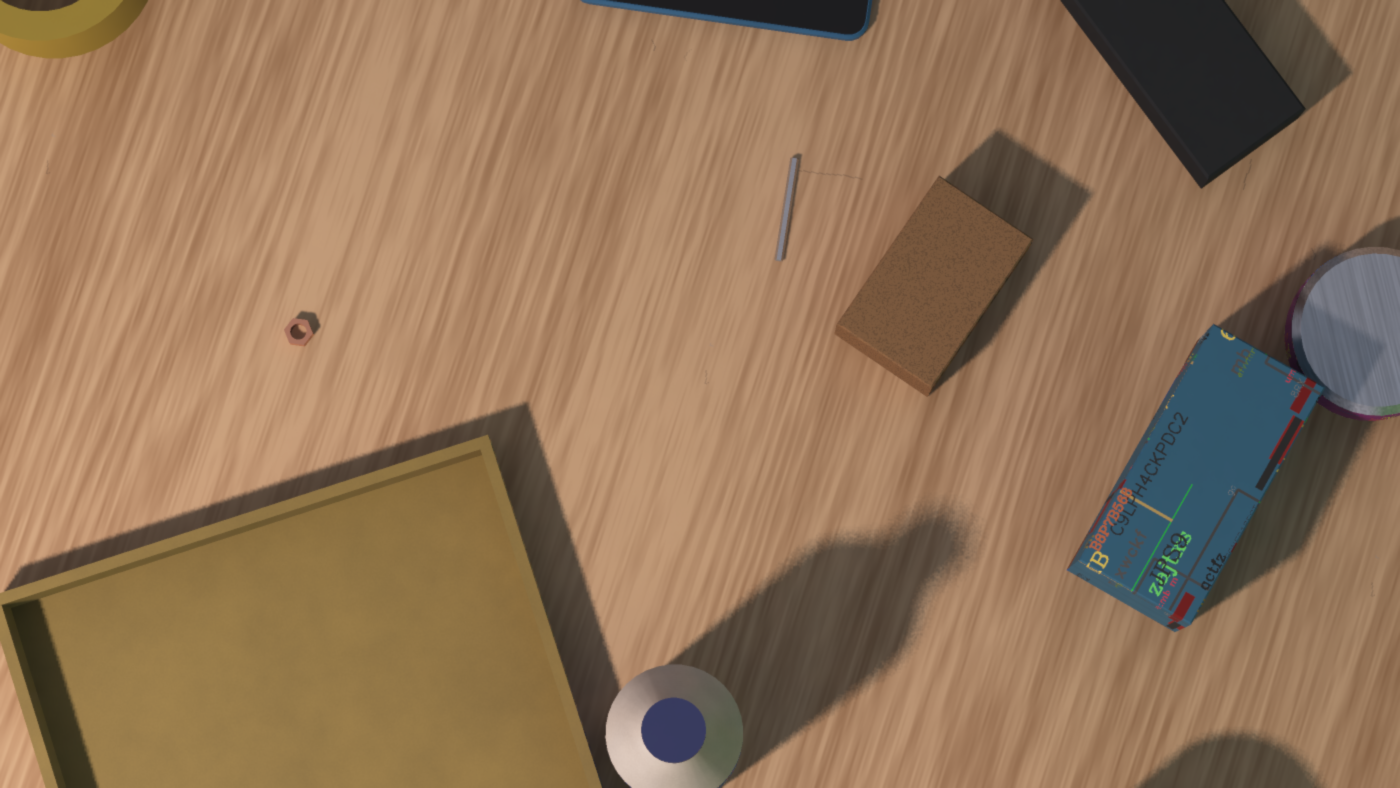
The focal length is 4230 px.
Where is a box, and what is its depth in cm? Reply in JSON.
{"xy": [1195, 479], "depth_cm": 206.3}
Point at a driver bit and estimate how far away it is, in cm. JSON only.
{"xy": [786, 209], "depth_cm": 214.8}
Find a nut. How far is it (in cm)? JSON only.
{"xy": [292, 325], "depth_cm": 214.0}
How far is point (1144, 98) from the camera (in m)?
2.132
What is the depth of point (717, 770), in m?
1.992
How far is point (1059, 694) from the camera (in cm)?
212.6
